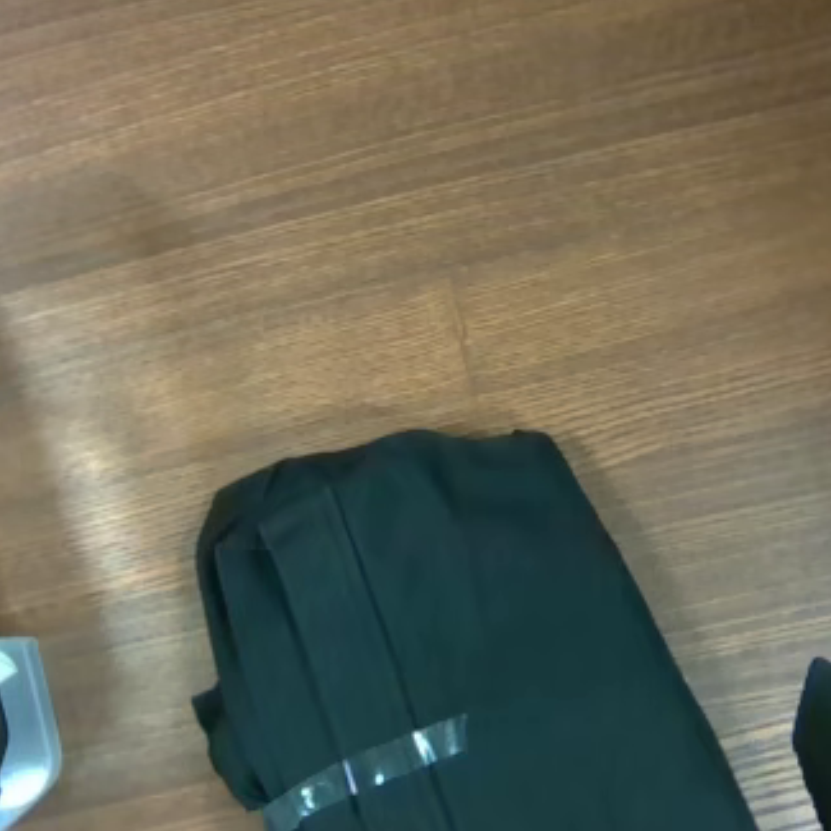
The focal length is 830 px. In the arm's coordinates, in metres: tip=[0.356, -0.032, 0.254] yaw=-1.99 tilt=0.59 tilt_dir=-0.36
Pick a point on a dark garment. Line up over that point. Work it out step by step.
Dark garment: at (418, 589)
Where the gripper would land: (442, 579)
Offset right in the picture ~ -0.010 m
Offset up in the picture ~ -0.003 m
Picture right, in the arm's axes = (cos(yaw), sin(yaw)) = (cos(-1.99), sin(-1.99)) = (-0.407, -0.913)
Picture up, in the arm's axes = (-sin(yaw), cos(yaw)) = (0.913, -0.407)
Move = offset right * picture right + offset up * picture up = -0.010 * (-0.407, -0.913) + (-0.003) * (0.913, -0.407) = (0.001, 0.010) m
New position = tip + move = (0.356, -0.032) + (0.001, 0.010) = (0.357, -0.022) m
Length of the move = sqrt(0.001**2 + 0.010**2) = 0.010 m
Lined up before moving (within 0.02 m)? 0.010 < 0.02, so yes
